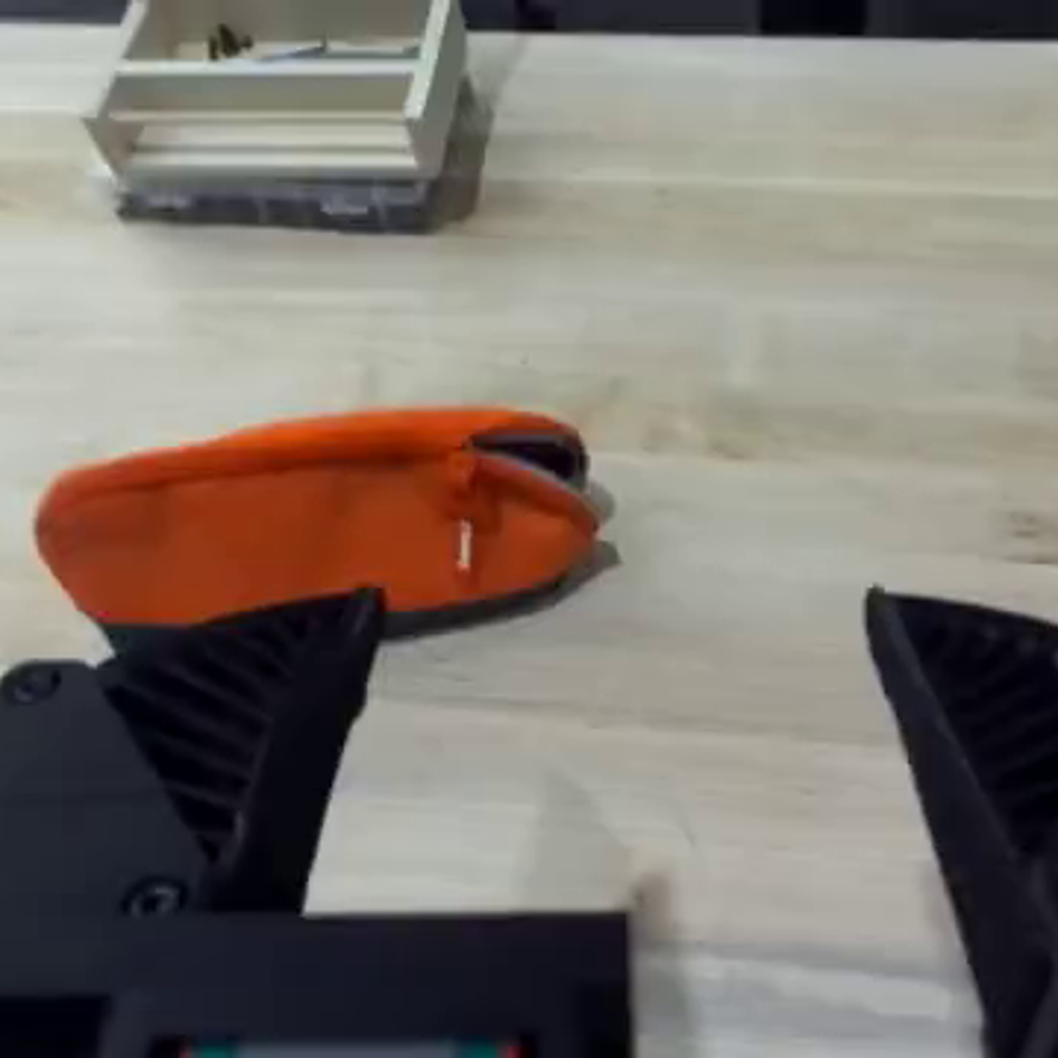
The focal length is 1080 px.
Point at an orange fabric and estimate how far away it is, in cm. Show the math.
Location: (304, 509)
Edges: (36, 532), (579, 500)
Size in pixels = sqrt((579 - 36)**2 + (532 - 500)**2) = 544 px
True size ~ 22.2 cm
Distance = focal length * true size / size in pixels = 1080 * 22.2 / 544 = 44.1 cm
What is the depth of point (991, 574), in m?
0.482
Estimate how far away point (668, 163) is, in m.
0.627
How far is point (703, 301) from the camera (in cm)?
57.4
